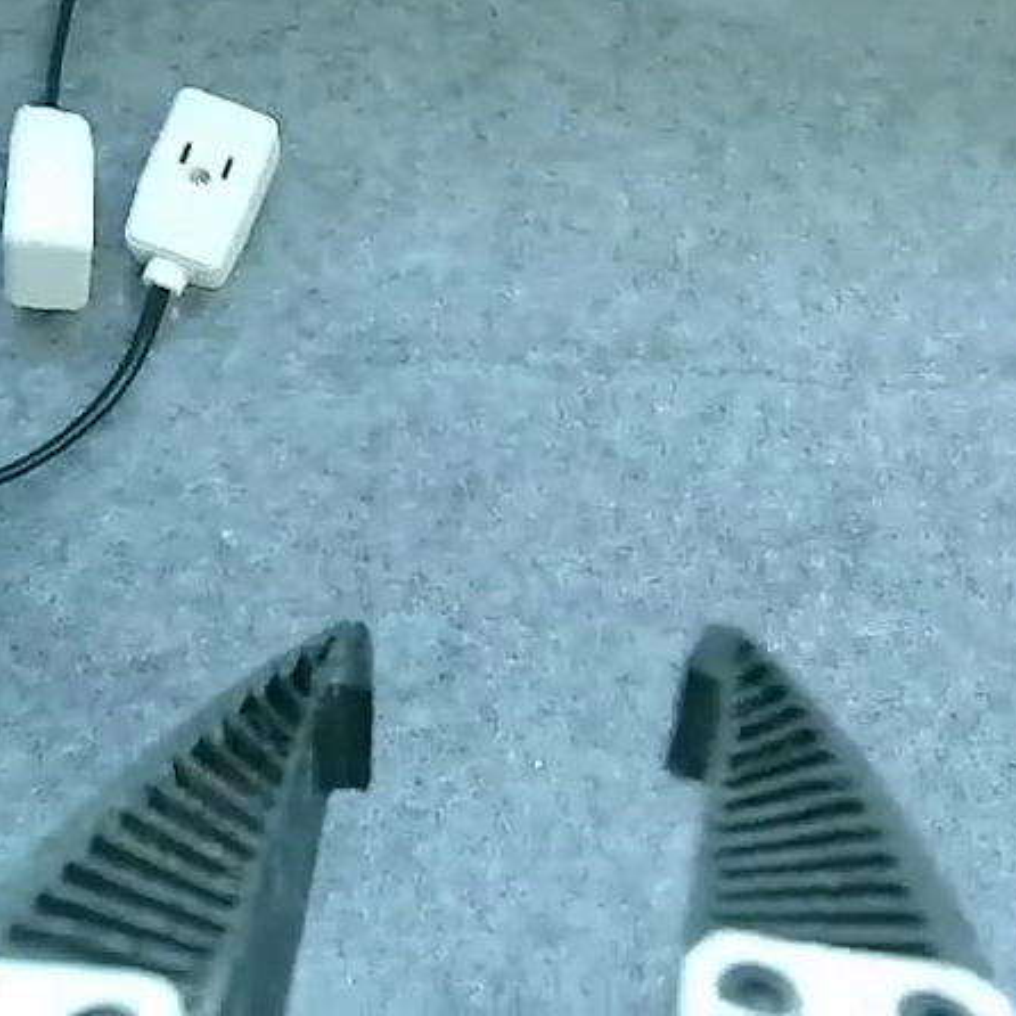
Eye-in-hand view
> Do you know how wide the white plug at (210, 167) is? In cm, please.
3.1
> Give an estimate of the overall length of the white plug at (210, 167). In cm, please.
5.4
